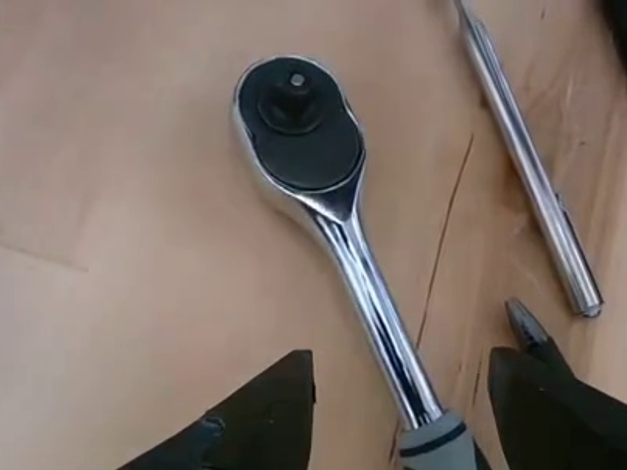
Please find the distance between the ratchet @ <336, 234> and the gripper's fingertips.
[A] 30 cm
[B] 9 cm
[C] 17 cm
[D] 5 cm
D
